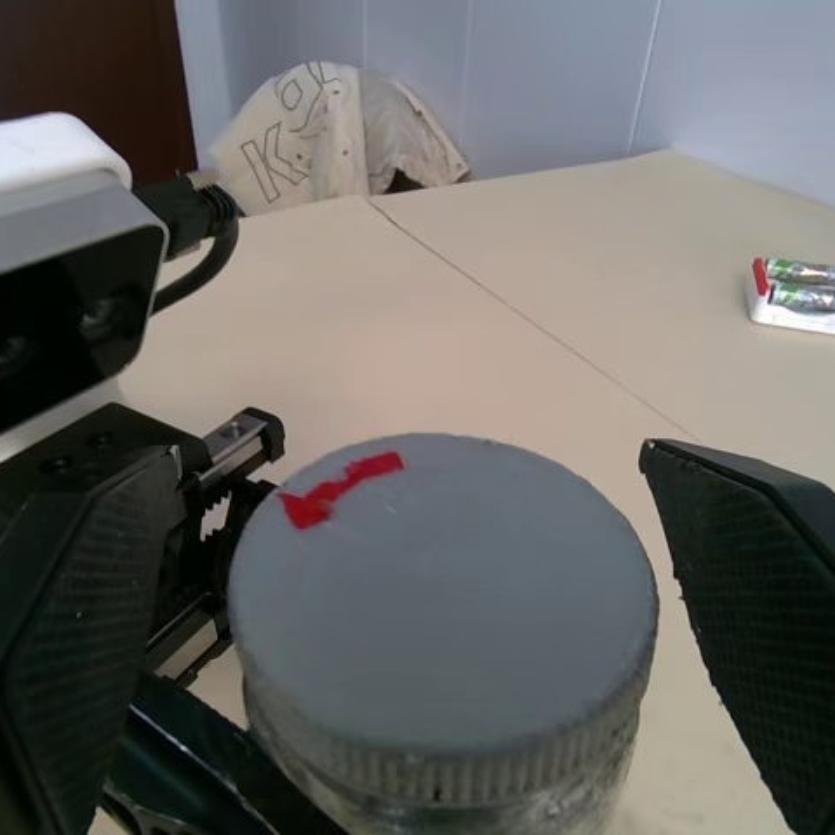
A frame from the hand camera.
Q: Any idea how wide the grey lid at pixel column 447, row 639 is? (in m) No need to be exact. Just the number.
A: 0.05
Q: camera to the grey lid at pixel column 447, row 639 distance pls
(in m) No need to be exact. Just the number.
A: 0.07
